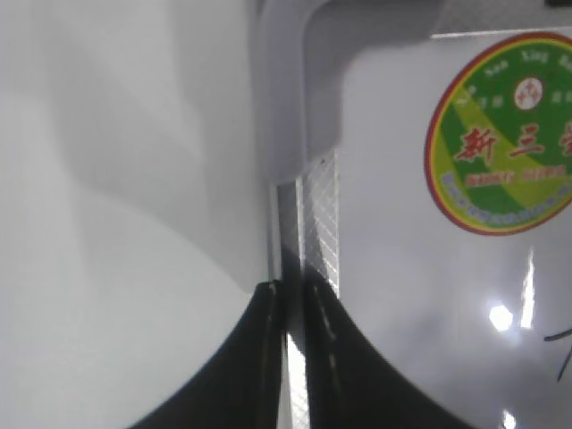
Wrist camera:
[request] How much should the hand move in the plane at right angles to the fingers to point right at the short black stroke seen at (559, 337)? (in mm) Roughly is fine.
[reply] right: 90 millimeters, then down: 22 millimeters
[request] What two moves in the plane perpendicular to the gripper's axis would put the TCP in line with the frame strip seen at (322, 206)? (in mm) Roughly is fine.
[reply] right: 7 millimeters, then up: 32 millimeters
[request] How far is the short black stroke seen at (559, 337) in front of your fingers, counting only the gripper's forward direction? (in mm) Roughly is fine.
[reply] 25 millimeters
